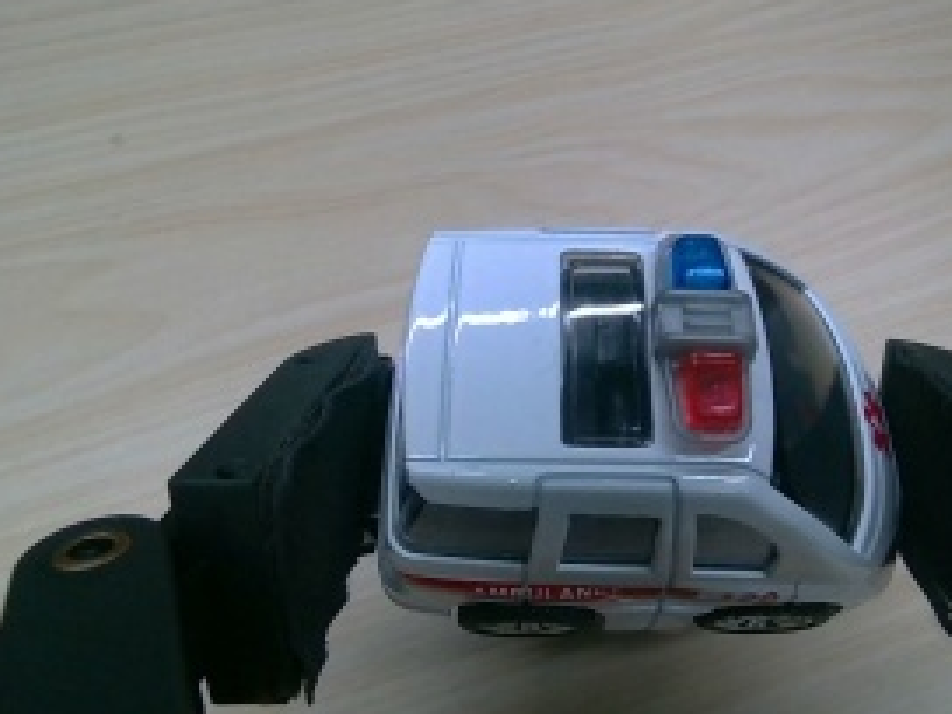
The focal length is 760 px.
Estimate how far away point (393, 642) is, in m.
0.13
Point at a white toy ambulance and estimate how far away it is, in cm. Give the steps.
Location: (638, 435)
Endpoints: (393, 434), (887, 434)
Apparent span = 887 - 393 = 494 px
Physical span ≈ 5.3 cm
Depth = focal length × physical span / apparent span = 760 × 5.3 / 494 = 8.2 cm
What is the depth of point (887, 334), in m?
0.17
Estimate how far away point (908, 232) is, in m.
0.18
